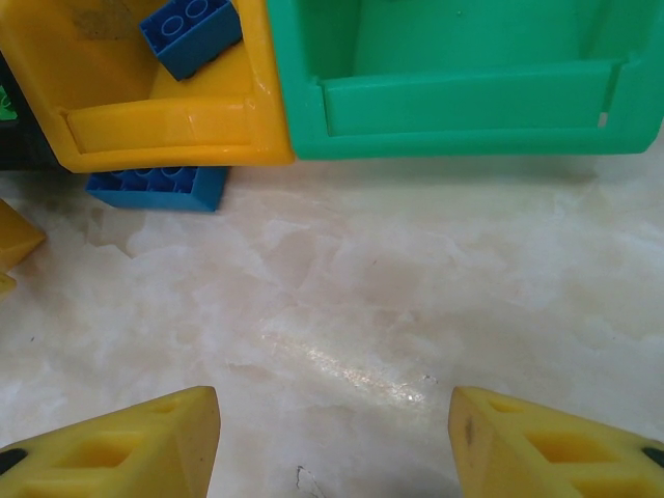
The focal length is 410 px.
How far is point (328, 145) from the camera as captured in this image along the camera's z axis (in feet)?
0.498

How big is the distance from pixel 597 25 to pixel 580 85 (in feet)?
0.161

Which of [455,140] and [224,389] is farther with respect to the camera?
[224,389]

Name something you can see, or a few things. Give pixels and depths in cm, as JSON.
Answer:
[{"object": "green bin", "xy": [467, 99], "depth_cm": 13.4}, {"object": "blue lego", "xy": [157, 187], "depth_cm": 19.4}, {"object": "orange-yellow bin", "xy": [167, 125], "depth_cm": 17.1}]

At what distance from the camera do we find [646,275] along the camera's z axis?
0.140 meters

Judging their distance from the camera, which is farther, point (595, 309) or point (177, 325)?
point (177, 325)

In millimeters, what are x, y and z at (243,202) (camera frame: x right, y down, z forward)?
(-43, -25, 198)

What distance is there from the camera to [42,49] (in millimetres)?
175

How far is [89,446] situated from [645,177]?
18.7 cm

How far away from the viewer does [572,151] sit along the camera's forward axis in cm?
13.5

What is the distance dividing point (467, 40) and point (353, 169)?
8.0 centimetres

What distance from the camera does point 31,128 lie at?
188 mm

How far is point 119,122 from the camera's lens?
0.580ft

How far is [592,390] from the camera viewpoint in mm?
134

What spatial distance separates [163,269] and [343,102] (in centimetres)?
11.9

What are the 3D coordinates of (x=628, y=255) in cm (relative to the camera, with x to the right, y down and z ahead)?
(10.5, 0.1, 14.3)

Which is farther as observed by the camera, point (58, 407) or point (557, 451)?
point (58, 407)

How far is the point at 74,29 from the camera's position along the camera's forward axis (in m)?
0.189
